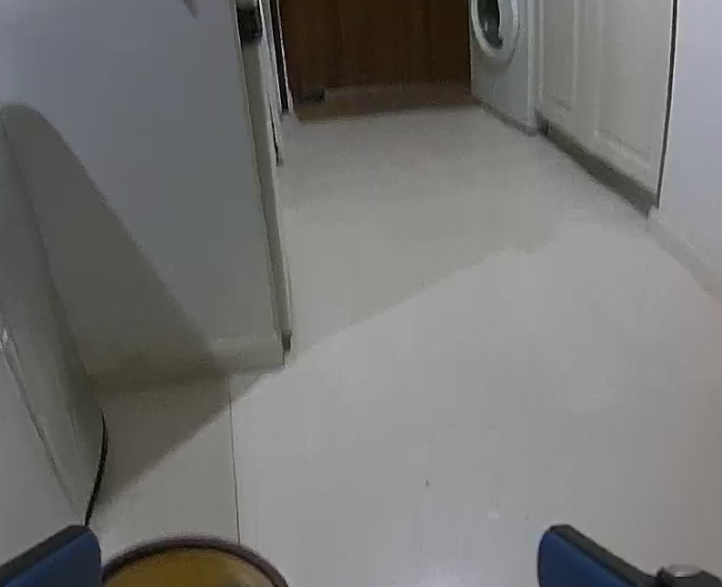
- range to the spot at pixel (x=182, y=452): 45.6 inches
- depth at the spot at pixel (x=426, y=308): 60.2 inches
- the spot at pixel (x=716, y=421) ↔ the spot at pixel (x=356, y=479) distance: 27.0 inches
